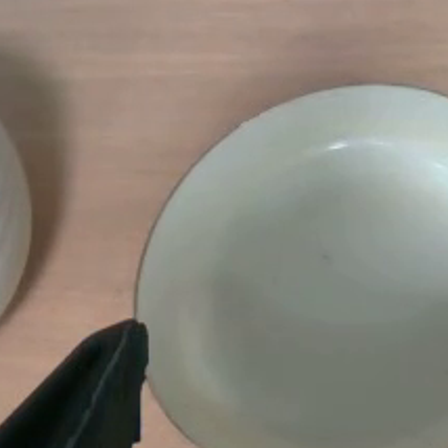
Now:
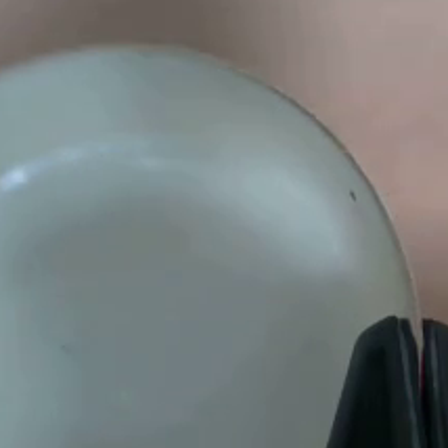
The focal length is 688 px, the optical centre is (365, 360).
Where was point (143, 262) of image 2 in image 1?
[354, 286]
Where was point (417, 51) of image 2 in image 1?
out of view
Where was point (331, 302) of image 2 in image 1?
out of view
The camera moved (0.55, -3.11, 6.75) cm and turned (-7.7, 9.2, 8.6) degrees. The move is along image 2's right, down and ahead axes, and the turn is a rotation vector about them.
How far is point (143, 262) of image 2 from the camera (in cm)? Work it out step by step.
In image 1: (354, 286)
Lens distortion: small
Corrected for the turn = (354, 286) rotated by (7.7, -9.2, -8.6) degrees = (222, 200)
Parallax in x = 222 - 143 = 79 px
Pixels from centre = 222 - 365 = -143 px
Depth = (focal length × move right - pixels from centre × move ahead) / parallax = (688 × 0.55 - (-143) × 6.75) / 79 = (378.4 - (-965.25)) / 79 = 1343.65 / 79 = 17.0 cm
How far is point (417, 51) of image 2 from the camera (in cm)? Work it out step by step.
In image 1: out of view, so can't triangulate
Depth by eye ≈ 17.3 cm
